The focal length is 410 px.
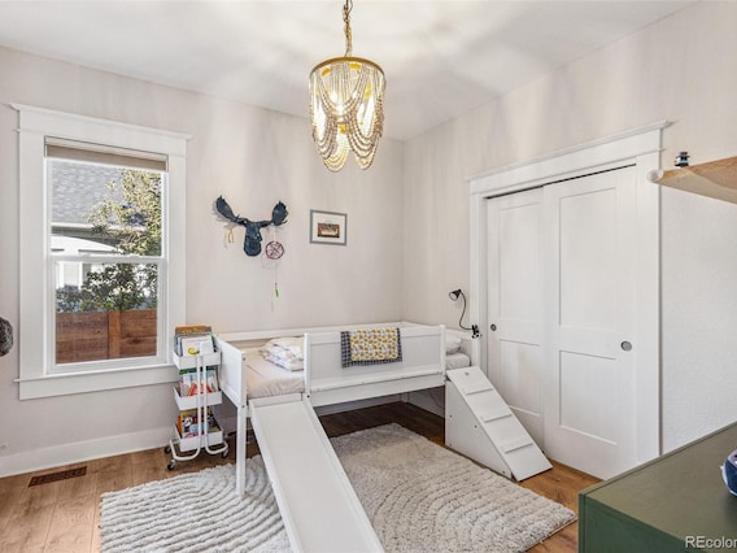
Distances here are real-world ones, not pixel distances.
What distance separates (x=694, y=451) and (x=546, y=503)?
4.68ft

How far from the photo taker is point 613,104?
8.35ft

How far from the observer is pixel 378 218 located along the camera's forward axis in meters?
4.07

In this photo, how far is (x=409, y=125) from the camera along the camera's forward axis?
3.83 meters

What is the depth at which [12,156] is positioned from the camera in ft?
8.24

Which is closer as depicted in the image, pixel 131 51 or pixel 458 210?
pixel 131 51

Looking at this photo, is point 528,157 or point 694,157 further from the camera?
point 528,157

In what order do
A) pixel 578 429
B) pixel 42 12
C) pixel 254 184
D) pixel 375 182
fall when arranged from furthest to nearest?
pixel 375 182 → pixel 254 184 → pixel 578 429 → pixel 42 12

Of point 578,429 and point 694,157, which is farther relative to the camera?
point 578,429

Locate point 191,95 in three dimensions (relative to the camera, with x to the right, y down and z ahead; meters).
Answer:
(-1.38, -1.41, 3.11)

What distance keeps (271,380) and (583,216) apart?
2.26 metres

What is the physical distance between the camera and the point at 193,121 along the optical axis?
123 inches

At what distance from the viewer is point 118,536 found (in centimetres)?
190

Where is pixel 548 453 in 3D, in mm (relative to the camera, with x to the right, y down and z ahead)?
(1268, 1253, 2926)

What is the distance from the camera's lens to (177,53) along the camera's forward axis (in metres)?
2.61

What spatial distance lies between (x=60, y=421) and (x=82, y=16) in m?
2.50

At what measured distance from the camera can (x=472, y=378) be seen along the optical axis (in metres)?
3.11

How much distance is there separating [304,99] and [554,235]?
218cm

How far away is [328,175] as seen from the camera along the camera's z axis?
147 inches

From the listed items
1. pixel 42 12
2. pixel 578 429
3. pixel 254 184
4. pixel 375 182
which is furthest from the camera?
pixel 375 182

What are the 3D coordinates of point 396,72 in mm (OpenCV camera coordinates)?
(193, -1439, 2874)

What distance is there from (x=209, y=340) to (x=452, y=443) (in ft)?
6.23

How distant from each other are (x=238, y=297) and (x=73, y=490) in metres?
1.59
